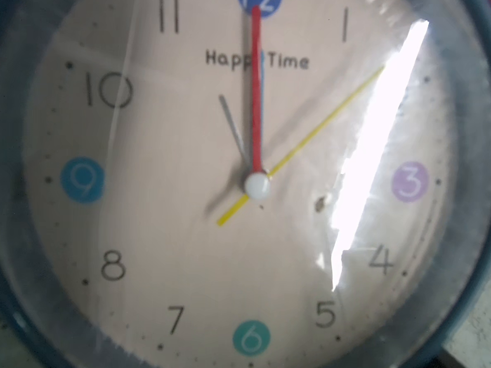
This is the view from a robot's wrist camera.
how should u move the fingers to reach the blue-rimmed alarm clock at x=248, y=168 (side, height, depth)
=> left: 0.1 cm, then up: 5.4 cm, then forward: 0.3 cm
